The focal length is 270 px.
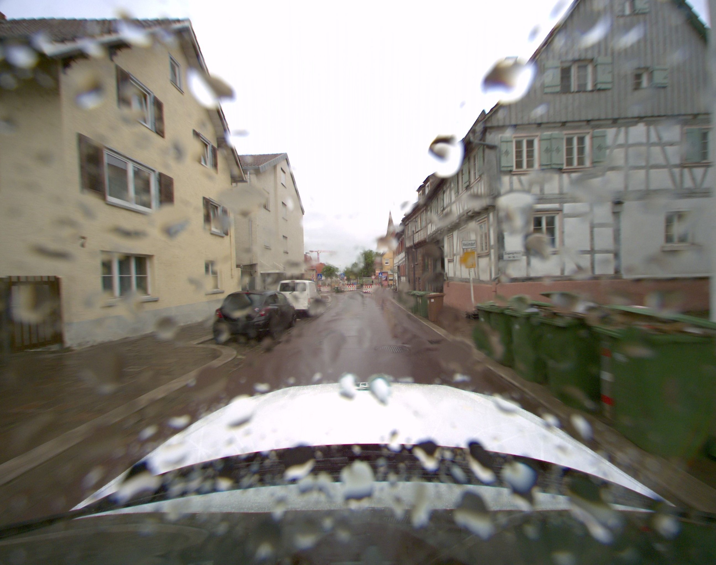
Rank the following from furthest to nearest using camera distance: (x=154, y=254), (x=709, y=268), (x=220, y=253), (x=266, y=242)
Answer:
(x=266, y=242)
(x=220, y=253)
(x=154, y=254)
(x=709, y=268)

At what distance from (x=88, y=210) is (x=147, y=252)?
2061 millimetres

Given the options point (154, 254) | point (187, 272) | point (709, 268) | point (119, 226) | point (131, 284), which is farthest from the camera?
point (187, 272)

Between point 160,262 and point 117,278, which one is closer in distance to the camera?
point 117,278

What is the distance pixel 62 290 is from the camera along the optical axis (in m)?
6.44

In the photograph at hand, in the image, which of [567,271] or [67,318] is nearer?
[67,318]

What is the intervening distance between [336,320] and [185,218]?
7294 millimetres

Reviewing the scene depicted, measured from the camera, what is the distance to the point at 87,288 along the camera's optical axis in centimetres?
687

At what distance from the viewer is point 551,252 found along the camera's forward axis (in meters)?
9.23

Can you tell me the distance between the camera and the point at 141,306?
8459mm

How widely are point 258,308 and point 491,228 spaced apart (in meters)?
8.49

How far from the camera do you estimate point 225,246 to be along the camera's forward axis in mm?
13637

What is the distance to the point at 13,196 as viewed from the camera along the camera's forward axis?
253 inches

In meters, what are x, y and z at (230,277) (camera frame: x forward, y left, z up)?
(14.08, 6.94, 0.15)

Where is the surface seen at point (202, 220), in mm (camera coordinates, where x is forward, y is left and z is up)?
(11715, 7032, 2602)

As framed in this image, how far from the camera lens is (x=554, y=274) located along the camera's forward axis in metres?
9.29

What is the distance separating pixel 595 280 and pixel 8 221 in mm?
16526

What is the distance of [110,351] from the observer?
740 cm

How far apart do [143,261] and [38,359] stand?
390 cm

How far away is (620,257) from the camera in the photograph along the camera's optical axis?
911 cm

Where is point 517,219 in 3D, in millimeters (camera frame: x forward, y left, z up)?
(9293, -5352, 2111)

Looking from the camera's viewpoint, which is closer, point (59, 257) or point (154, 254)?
point (59, 257)

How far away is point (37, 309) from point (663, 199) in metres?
18.4
